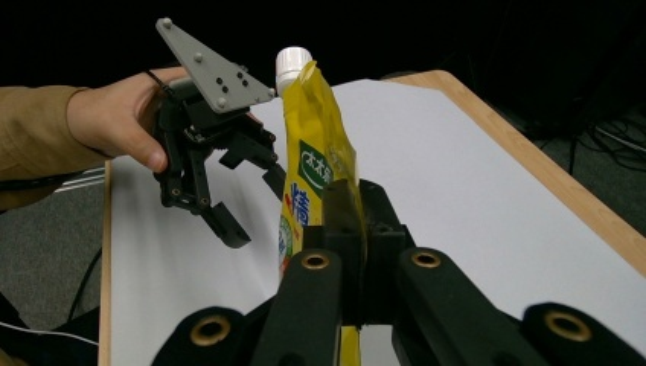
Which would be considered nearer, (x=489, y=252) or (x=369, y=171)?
(x=489, y=252)

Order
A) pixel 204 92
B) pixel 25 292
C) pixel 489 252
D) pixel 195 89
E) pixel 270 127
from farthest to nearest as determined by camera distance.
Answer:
pixel 25 292
pixel 270 127
pixel 489 252
pixel 195 89
pixel 204 92

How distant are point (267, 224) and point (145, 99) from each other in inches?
6.73

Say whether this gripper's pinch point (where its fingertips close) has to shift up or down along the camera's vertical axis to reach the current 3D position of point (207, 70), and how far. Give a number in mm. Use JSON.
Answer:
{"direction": "up", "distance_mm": 85}

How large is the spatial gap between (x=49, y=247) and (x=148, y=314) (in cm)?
106.7

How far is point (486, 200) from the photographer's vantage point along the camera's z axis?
402mm

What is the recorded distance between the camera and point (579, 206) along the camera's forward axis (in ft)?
1.369

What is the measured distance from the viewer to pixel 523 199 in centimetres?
40.7

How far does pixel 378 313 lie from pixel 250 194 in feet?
1.074

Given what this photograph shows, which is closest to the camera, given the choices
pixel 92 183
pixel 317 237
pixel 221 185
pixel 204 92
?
pixel 317 237

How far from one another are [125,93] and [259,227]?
18.0 cm

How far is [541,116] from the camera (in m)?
1.467

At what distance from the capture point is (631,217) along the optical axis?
1.260m

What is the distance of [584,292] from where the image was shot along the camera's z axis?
330 mm

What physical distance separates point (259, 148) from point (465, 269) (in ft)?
0.792

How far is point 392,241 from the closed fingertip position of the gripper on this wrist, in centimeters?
3.7

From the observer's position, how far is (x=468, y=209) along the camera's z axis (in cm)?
39.2

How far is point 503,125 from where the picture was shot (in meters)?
0.529

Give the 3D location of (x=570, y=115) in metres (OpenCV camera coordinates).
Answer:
(1.053, -0.288, 1.395)

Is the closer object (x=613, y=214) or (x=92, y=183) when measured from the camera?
(x=613, y=214)

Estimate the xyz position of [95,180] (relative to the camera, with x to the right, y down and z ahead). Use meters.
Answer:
(-0.871, -0.009, 1.261)

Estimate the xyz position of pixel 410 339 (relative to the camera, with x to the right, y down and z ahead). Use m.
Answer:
(0.019, 0.033, 0.069)

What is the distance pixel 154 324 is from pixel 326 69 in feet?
3.744

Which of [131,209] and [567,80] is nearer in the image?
[131,209]

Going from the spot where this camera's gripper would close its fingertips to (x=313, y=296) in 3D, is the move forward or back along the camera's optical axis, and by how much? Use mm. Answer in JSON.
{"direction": "back", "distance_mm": 54}

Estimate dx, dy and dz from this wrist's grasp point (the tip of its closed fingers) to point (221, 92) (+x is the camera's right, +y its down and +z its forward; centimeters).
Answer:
(-8.0, -7.1, 12.2)

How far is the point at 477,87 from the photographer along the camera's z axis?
4.858 ft
